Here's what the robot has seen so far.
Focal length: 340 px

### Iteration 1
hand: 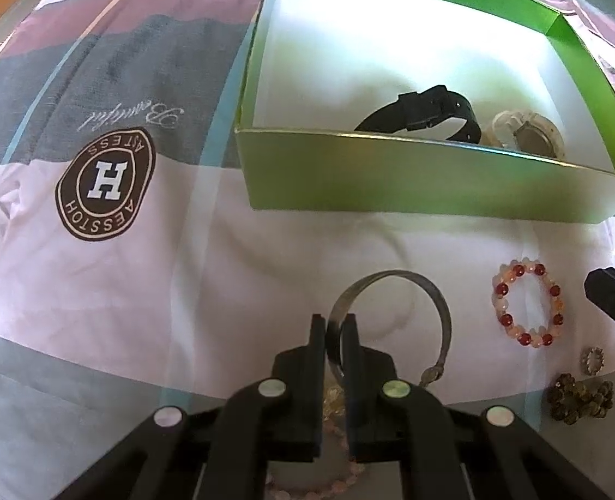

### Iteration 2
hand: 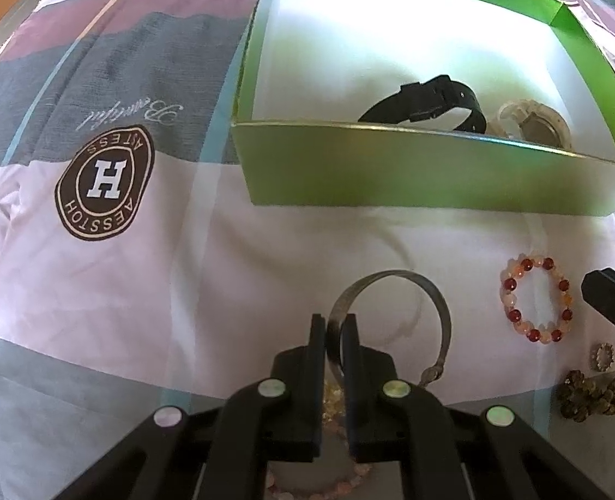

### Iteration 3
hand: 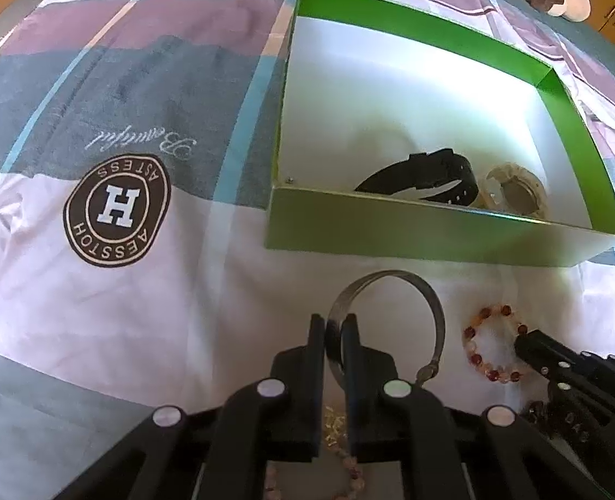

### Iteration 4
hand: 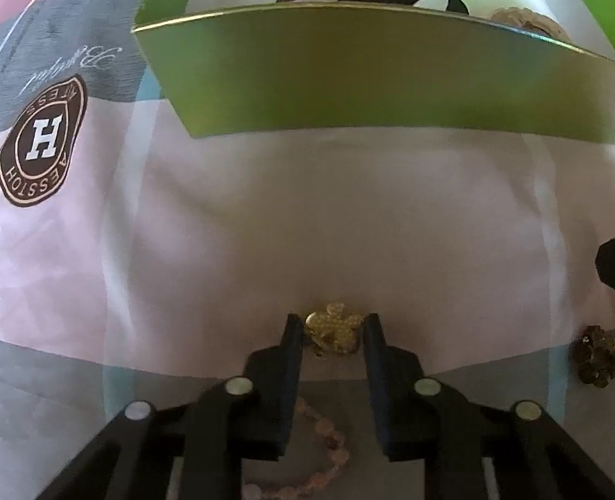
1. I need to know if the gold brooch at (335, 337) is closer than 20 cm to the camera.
yes
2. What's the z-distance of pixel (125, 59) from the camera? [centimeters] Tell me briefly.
About 15.3 cm.
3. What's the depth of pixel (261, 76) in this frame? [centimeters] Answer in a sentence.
It's roughly 10.5 cm from the lens.
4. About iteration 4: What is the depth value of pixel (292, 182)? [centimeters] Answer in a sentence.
It's 14.0 cm away.
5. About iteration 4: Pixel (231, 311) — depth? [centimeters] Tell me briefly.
Somewhere near 13.0 cm.
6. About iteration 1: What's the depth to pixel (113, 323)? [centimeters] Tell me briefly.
Around 16.2 cm.
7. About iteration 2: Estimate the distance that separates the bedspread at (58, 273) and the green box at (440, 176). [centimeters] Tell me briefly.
Around 22.5 cm.
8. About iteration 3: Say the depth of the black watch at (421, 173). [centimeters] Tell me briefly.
17.2 cm.
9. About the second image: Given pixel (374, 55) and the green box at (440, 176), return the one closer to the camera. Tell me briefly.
Closer: the green box at (440, 176)
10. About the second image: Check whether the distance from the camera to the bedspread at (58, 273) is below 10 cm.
no
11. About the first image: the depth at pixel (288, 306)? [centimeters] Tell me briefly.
17.2 cm from the camera.
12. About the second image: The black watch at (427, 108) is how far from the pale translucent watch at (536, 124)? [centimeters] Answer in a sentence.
I get 10.8 cm.
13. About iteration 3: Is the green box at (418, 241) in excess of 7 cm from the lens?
yes
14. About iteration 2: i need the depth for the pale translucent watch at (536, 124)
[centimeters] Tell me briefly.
Approximately 17.7 cm.
